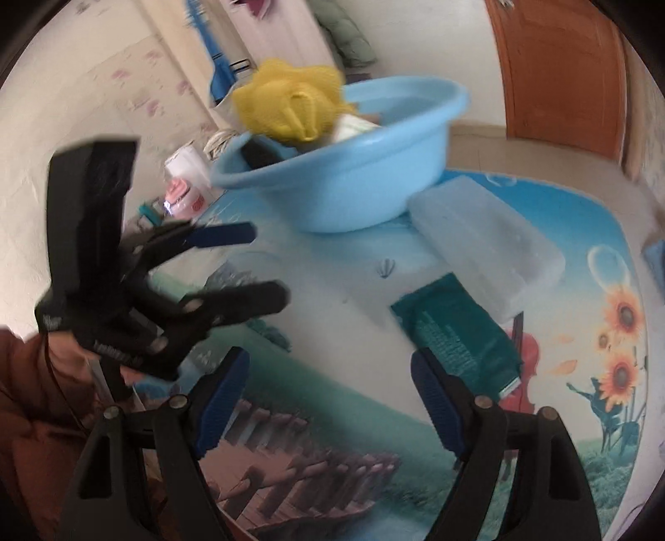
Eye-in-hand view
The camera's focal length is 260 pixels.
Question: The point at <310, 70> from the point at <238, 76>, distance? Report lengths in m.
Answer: Around 0.852 meters, point to point.

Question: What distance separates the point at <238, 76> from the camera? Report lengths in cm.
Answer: 67.2 centimeters.

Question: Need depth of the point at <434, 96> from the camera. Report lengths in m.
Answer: The point at <434, 96> sits about 0.196 meters away.

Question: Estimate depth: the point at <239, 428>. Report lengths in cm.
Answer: Depth: 14.0 centimeters.

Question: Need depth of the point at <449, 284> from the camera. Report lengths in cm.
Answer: Maybe 14.8 centimeters.

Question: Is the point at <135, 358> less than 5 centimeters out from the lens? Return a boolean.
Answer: false

